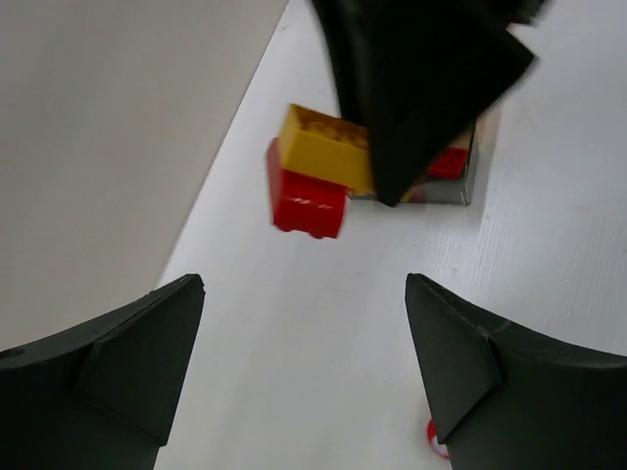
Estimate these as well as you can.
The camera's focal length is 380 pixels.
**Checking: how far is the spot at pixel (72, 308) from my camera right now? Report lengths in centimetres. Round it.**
Looks like 50 centimetres.

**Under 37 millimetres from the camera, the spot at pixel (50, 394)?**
no

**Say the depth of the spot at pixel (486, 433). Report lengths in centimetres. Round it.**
About 8 centimetres.

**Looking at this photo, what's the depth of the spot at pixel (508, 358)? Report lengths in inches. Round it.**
That's 3 inches.

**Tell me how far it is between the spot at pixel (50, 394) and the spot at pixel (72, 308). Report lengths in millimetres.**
Somewhere around 521 millimetres.

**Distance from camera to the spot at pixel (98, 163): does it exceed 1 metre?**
no

